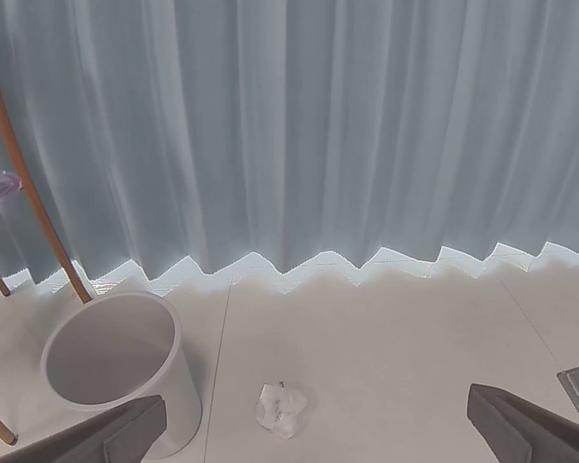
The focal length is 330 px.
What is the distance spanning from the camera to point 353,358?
66.3 cm

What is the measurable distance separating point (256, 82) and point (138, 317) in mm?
520

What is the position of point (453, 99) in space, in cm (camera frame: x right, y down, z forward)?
(35.4, -29.3, 64.1)

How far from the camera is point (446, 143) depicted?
0.698 metres

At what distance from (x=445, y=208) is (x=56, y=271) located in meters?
1.150

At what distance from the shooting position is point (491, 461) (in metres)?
0.433

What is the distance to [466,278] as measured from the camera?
2.744ft

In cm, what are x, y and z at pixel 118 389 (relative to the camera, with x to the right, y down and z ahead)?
(-34.3, 30.5, 57.6)

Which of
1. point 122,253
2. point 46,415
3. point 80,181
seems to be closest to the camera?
point 46,415

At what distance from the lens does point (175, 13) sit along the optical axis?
545 mm

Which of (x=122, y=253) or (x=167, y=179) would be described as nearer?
(x=167, y=179)

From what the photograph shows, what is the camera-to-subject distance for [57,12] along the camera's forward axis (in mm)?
570

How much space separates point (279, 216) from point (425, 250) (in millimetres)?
422

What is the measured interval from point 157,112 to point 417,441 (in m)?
0.867

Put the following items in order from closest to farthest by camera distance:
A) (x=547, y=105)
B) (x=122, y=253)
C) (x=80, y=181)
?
(x=547, y=105), (x=80, y=181), (x=122, y=253)

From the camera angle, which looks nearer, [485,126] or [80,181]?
[485,126]

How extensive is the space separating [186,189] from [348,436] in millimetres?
621

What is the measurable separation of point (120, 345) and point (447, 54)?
0.878m

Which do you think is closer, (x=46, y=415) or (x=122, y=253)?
(x=46, y=415)

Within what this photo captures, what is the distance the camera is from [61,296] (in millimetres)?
858

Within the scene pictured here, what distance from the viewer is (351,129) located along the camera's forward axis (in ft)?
2.396

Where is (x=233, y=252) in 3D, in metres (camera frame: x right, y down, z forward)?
(-0.155, 0.057, 0.907)

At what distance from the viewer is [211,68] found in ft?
2.125
